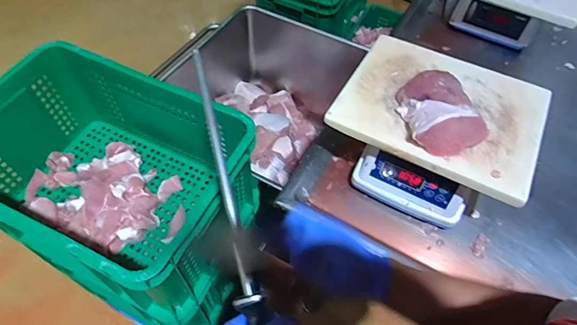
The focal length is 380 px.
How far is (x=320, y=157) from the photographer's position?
87.1 centimetres

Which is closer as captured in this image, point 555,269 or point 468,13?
point 555,269

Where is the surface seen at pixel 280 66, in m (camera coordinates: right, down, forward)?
(-0.035, -0.435, 1.724)

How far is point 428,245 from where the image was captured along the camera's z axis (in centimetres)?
78.7

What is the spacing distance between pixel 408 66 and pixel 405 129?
189 mm

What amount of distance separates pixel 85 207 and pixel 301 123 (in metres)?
1.07

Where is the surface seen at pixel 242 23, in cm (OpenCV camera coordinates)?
(-18.7, -56.7, 155.6)

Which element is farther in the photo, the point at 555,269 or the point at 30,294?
the point at 30,294

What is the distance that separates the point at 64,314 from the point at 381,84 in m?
1.50

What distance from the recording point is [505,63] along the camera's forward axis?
1.14 meters

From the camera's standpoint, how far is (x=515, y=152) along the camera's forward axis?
2.297ft

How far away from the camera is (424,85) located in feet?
2.39

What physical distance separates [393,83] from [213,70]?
3.665 ft

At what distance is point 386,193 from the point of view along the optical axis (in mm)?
797

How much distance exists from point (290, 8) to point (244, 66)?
1.226ft

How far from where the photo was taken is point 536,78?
1.14 metres

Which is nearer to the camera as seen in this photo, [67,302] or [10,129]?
[10,129]

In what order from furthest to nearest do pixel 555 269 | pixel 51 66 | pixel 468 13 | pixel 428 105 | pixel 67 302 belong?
pixel 67 302
pixel 468 13
pixel 51 66
pixel 555 269
pixel 428 105

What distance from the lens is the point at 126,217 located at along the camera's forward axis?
84.2 cm

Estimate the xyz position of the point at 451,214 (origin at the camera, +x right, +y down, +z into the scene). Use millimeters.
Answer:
(324, 103, 758)

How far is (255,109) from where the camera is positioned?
1.66 metres

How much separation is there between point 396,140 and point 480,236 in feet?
0.97

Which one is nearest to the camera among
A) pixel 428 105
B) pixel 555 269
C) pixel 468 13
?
pixel 428 105
